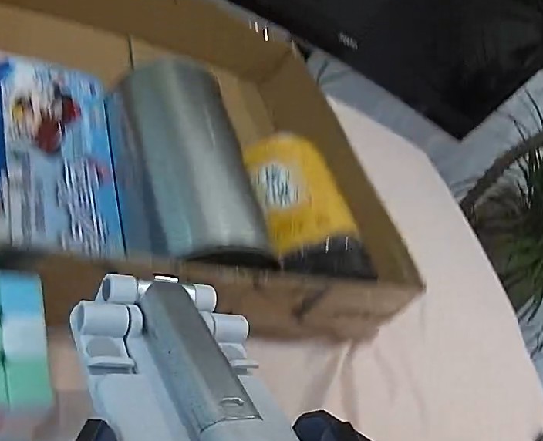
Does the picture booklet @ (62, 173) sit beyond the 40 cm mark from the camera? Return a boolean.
False
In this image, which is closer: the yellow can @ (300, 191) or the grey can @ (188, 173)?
The grey can
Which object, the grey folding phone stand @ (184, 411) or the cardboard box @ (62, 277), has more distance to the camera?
The cardboard box
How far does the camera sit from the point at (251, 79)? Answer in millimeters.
About 569 mm
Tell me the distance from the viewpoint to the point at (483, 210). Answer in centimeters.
About 148.2 cm
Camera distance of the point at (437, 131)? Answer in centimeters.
About 153.5 cm
